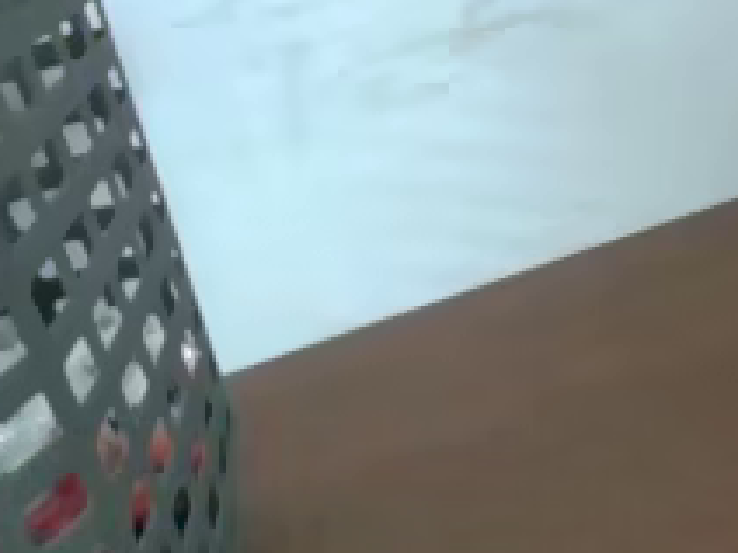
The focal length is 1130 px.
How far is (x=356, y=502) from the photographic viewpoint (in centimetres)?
47.7

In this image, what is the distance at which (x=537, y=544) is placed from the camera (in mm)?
409

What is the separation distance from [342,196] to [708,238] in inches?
7.76

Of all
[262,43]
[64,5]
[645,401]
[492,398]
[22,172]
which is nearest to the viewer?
[22,172]

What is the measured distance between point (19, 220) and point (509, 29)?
0.356m

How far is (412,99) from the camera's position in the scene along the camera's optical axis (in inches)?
23.60

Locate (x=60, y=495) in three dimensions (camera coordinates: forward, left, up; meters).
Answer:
(0.295, 0.079, -0.057)

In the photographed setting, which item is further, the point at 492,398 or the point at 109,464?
the point at 492,398

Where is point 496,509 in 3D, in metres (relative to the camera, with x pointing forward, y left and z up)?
(0.439, -0.050, -0.092)

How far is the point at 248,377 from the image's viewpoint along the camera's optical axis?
0.629 metres

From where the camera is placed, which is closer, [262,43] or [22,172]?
[22,172]

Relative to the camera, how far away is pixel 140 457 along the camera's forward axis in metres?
0.333

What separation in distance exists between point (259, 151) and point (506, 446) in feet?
0.716

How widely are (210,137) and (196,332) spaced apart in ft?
0.573

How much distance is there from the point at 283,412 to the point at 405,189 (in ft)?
0.450

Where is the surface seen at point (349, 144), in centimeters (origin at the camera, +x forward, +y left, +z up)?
(60.5, 0.9, 6.8)

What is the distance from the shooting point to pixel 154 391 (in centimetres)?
36.2

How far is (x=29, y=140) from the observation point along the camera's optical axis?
12.17 inches

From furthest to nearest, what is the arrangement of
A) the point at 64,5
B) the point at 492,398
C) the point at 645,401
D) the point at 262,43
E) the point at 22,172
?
the point at 262,43
the point at 492,398
the point at 645,401
the point at 64,5
the point at 22,172

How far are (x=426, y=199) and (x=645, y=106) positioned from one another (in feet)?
0.423

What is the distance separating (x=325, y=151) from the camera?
0.605 metres

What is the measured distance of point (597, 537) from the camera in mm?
402
